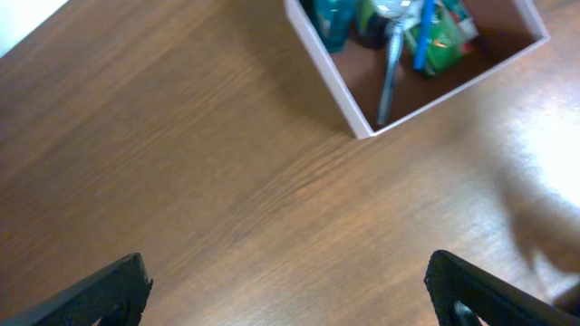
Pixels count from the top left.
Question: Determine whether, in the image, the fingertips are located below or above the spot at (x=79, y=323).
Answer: above

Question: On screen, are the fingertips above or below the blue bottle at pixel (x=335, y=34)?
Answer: below

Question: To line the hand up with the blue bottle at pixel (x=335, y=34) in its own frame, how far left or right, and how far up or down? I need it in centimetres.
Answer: 5.0cm right and 5.7cm up

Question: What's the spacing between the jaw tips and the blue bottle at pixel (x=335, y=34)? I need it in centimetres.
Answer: ~29.8cm

